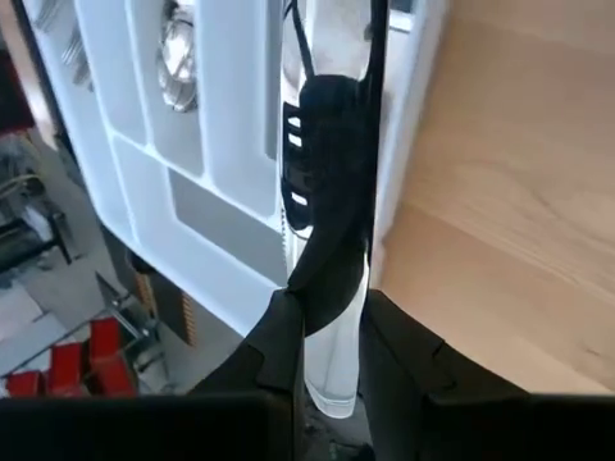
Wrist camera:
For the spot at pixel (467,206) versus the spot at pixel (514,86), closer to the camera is the spot at pixel (514,86).
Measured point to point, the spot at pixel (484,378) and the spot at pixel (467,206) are 15.7 cm apart.
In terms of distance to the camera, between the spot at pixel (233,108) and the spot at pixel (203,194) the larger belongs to the spot at pixel (203,194).
